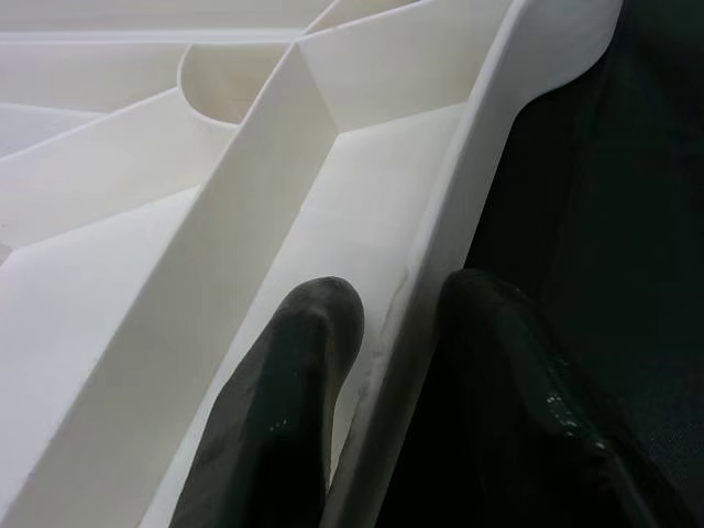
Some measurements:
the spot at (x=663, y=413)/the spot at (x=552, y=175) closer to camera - The spot at (x=663, y=413).
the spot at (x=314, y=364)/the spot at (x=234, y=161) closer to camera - The spot at (x=314, y=364).
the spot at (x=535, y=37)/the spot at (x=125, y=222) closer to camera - The spot at (x=535, y=37).
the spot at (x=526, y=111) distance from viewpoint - 13.4 centimetres.
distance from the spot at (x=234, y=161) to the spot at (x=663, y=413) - 11.8 centimetres.
